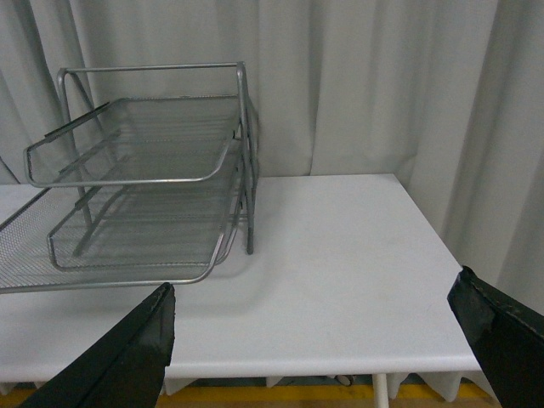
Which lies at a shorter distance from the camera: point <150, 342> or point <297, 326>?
point <150, 342>

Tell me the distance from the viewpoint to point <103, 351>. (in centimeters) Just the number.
7.1

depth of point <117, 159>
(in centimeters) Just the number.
66.2

